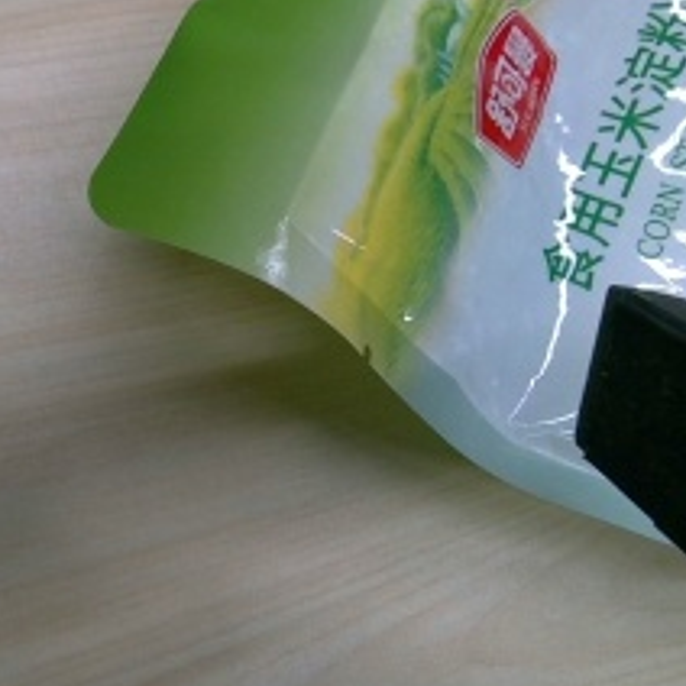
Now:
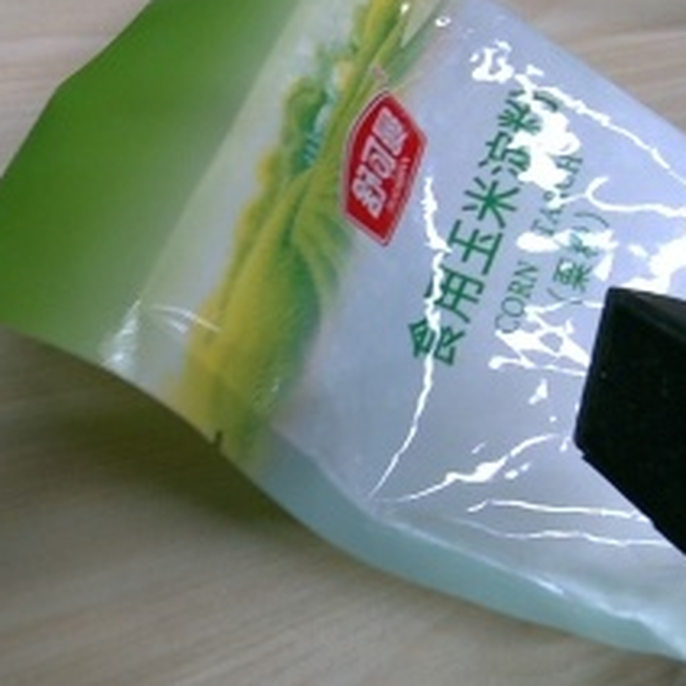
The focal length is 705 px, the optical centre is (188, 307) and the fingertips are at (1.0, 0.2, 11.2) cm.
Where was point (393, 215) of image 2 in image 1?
[526, 136]
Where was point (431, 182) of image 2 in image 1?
[563, 104]
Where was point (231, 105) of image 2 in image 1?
[364, 22]
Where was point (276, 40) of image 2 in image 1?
out of view
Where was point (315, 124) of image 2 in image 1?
[447, 43]
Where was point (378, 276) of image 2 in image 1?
[513, 198]
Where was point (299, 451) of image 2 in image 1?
[441, 371]
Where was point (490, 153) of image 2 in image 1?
[629, 70]
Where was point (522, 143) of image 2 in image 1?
[666, 58]
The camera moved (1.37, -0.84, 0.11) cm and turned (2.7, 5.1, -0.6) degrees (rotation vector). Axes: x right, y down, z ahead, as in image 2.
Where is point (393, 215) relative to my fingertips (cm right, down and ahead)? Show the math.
In image 1: (526, 136)
Lens distortion: small
Corrected for the turn = (526, 136) rotated by (-2.7, -5.1, 0.6) degrees = (450, 180)
Parallax in x = 450 - 393 = 57 px
Pixels from centre = 450 - 188 = 262 px
Depth = (focal length * move right - pixels from centre * move ahead) / parallax = (705 * 1.37 - 262 * 0.11) / 57 = (965.85 - 28.82) / 57 = 937.03 / 57 = 16.4 cm
Right of the camera = (x - centre x) * depth / focal length = (393 - 188) * 16.4 / 705 = 4.8 cm
Down from the camera = (y - centre y) * depth / focal length = (215 - 307) * 16.4 / 705 = -2.1 cm
From the fingertips = (right, down, depth) - fingertips = (4.8, -2.1, 16.4) - (1.0, 0.2, 11.2) = (3.8, -2.3, 5.2) cm
Between the fingers? no
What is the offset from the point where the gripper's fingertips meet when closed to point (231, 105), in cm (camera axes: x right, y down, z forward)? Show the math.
In image 1: (364, 22)
Lens distortion: small
Corrected for the turn = (364, 22) rotated by (-2.7, -5.1, 0.6) degrees = (299, 66)
Parallax in x = 299 - 231 = 68 px
Pixels from centre = 299 - 188 = 111 px
Depth = (focal length * move right - pixels from centre * move ahead) / parallax = (705 * 1.37 - 111 * 0.11) / 68 = (965.85 - 12.21) / 68 = 953.64 / 68 = 14.0 cm
Right of the camera = (x - centre x) * depth / focal length = (231 - 188) * 14.0 / 705 = 0.9 cm
Down from the camera = (y - centre y) * depth / focal length = (105 - 307) * 14.0 / 705 = -4.0 cm
From the fingertips = (right, down, depth) - fingertips = (0.9, -4.0, 14.0) - (1.0, 0.2, 11.2) = (-0.1, -4.2, 2.8) cm
Between the fingers? no
